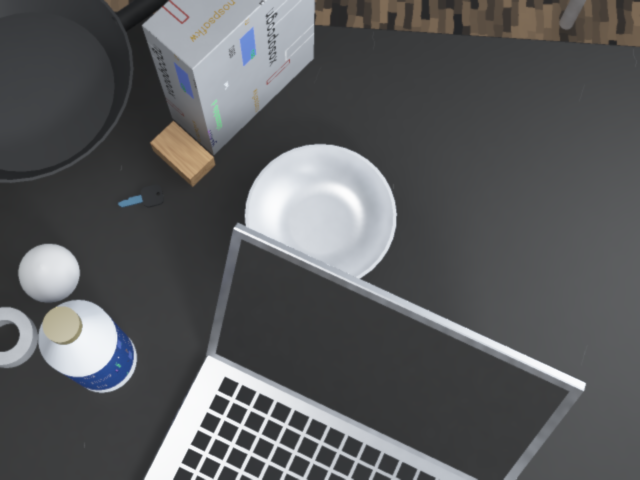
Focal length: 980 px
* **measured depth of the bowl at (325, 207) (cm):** 102
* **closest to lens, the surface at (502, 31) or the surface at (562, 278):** surface at (562, 278)
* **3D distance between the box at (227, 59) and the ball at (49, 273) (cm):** 27
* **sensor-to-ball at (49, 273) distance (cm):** 94
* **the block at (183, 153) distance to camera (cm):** 101
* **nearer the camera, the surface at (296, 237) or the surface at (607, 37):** surface at (296, 237)
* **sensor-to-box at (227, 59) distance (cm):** 88
